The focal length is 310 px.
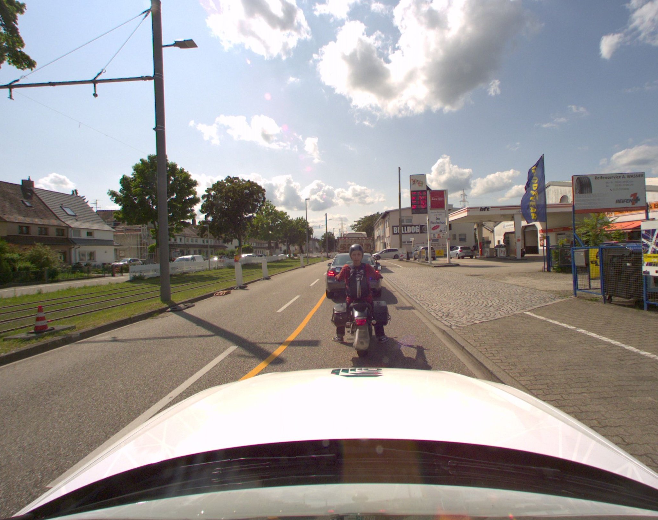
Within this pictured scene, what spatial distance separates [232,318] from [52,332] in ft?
11.0

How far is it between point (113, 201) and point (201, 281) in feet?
34.6

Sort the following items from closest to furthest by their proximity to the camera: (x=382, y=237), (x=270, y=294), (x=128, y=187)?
1. (x=270, y=294)
2. (x=128, y=187)
3. (x=382, y=237)

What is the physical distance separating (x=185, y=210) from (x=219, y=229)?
11880 millimetres

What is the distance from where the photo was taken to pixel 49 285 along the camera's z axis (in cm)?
2387

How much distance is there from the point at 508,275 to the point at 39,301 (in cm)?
2009

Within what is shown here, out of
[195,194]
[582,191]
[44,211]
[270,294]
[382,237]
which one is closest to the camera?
[582,191]

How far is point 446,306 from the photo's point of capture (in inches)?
308

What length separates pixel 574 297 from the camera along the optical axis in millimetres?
7491

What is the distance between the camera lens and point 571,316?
580 centimetres

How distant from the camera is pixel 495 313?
260 inches

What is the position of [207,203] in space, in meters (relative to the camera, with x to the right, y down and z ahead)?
(-15.21, -7.09, 40.66)

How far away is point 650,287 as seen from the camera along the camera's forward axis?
20.6 ft

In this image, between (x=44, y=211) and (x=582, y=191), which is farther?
(x=44, y=211)

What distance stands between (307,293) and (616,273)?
8.81 m

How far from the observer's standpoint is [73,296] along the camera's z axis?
49.0 feet

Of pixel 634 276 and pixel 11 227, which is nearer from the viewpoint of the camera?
pixel 634 276

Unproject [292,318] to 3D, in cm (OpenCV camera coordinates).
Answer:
(-81, 132, 727)

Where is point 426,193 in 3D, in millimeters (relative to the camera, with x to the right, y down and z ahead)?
(8085, -5374, 24782)

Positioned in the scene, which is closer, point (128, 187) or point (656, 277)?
point (656, 277)

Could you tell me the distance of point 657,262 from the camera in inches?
205

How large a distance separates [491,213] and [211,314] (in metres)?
26.4

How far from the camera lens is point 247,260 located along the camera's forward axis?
4411cm
